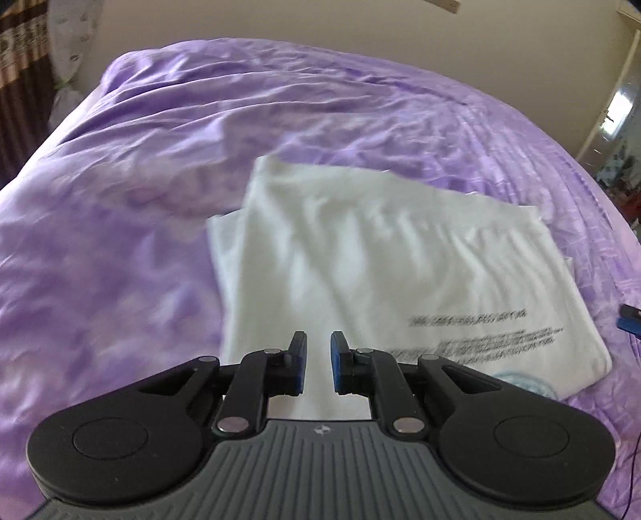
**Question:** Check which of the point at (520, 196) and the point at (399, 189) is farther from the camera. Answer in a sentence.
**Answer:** The point at (520, 196) is the farther one.

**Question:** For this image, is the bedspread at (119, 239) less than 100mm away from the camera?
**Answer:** no

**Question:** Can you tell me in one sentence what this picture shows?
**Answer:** A black gripper reaches toward a folded white cloth with lines of printed text, lying on a wrinkled purple and white cover, with a curtain and a plain wall in the background.

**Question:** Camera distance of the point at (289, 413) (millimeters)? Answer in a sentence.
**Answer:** The camera is 189mm from the point at (289, 413).

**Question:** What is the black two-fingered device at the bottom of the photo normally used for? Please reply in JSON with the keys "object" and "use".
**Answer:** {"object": "gripper", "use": "grasping and holding objects"}

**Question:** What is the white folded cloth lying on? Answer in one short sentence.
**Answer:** The white folded cloth is lying on a purple patterned bedspread.

